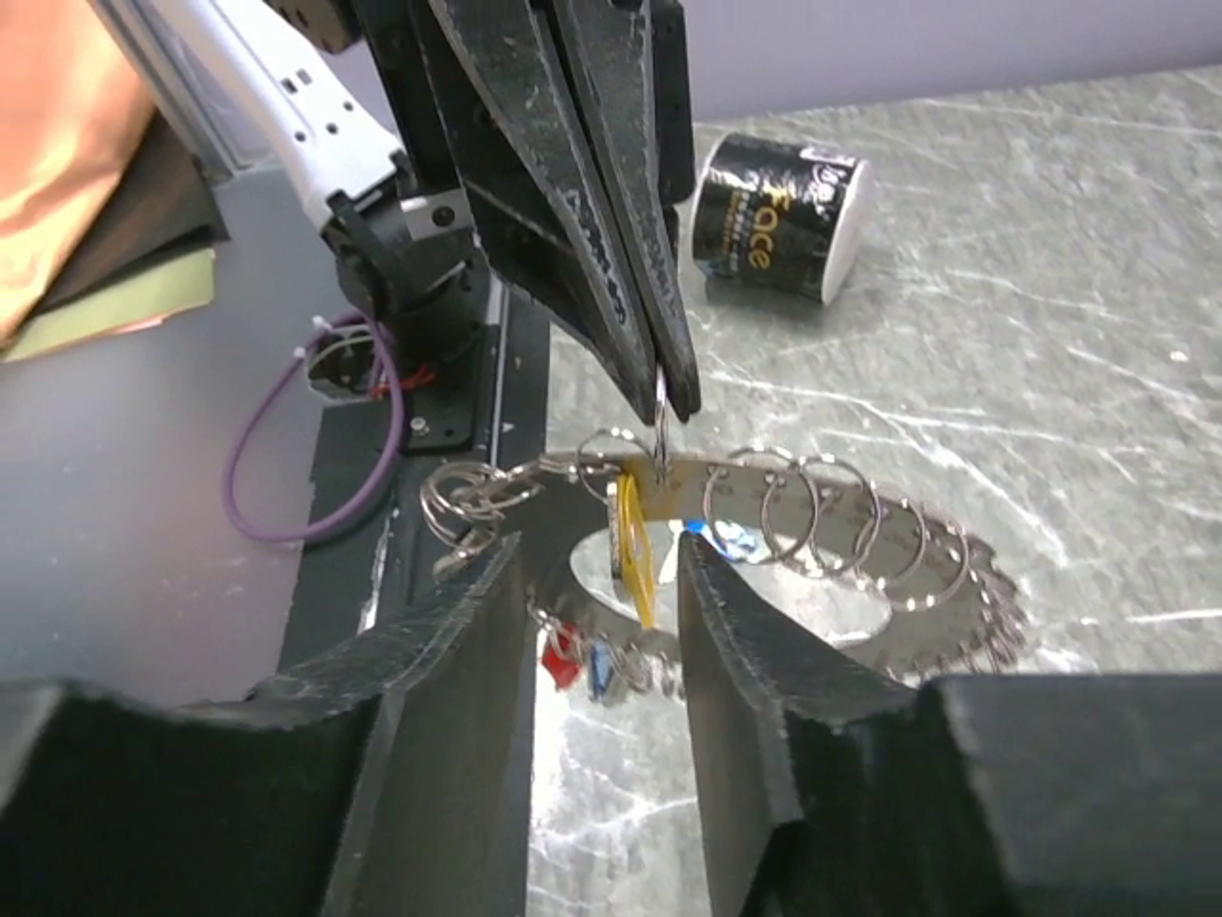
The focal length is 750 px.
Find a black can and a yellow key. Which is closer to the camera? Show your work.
Black can: pixel (783, 209), depth ≈ 49.6 cm
Yellow key: pixel (631, 539), depth ≈ 15.9 cm
Depths: 15.9 < 49.6
Closer: yellow key
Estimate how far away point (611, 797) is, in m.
0.389
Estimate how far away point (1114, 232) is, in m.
0.570
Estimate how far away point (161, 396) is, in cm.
57.9
